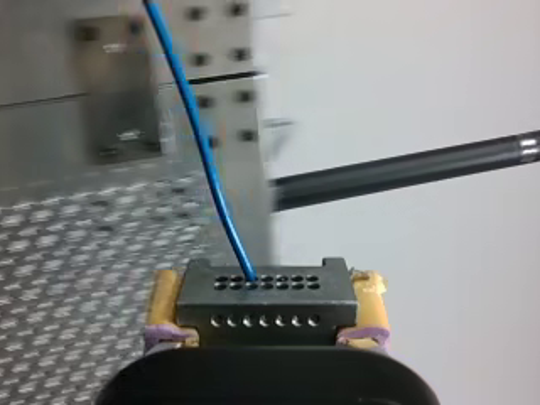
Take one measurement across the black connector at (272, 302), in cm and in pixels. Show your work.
True size ≈ 4.0 cm
Endpoints: (176, 302), (356, 302)
Size in the image = 356 − 176 = 180 px
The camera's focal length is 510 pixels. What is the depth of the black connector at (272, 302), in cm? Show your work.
Distance = focal length × true size / size in the image = 510 × 4.0 / 180 = 11.3 cm
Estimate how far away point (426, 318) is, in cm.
52.2
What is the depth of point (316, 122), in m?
0.44
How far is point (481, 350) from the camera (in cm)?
55.1
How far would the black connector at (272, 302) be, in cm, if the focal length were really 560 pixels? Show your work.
Distance = focal length × true size / size in the image = 560 × 4.0 / 180 = 12.4 cm
